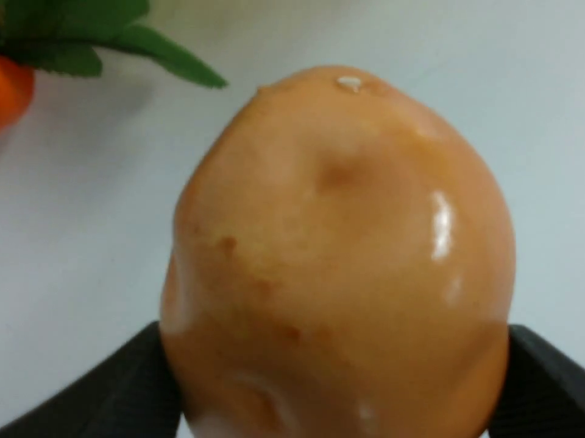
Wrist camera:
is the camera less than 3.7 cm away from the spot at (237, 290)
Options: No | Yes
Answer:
No
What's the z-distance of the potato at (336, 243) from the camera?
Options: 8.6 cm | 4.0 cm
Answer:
8.6 cm
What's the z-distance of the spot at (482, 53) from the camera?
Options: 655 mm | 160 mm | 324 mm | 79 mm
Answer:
160 mm
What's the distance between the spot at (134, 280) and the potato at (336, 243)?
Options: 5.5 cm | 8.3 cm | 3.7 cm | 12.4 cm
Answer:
12.4 cm
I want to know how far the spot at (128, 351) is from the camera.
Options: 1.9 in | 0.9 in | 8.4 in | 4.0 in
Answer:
4.0 in
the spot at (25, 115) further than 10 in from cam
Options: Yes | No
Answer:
No
